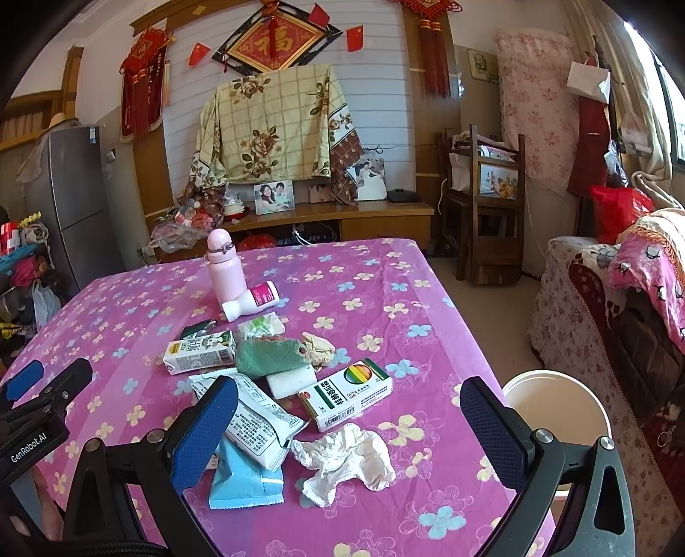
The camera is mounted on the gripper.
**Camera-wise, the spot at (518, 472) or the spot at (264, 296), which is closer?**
The spot at (518, 472)

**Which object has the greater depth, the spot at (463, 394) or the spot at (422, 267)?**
The spot at (422, 267)

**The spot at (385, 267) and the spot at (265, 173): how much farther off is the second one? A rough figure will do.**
828 millimeters

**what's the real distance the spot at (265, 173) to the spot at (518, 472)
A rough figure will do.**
1749 millimeters

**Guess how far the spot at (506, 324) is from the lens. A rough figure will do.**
1084 millimeters

